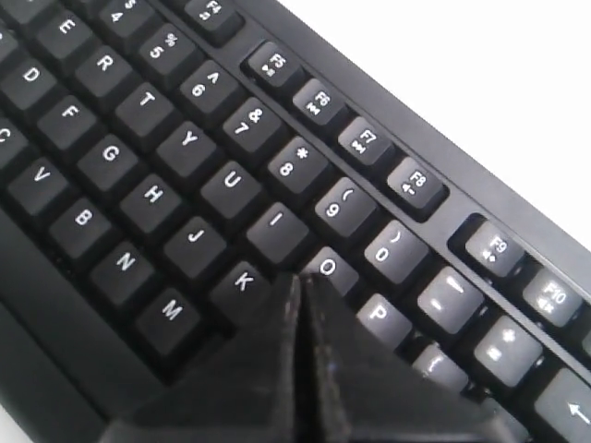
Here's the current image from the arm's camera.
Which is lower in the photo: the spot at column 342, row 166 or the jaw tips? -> the jaw tips
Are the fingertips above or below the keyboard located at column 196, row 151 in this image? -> below
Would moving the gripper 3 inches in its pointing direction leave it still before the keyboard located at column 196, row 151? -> no
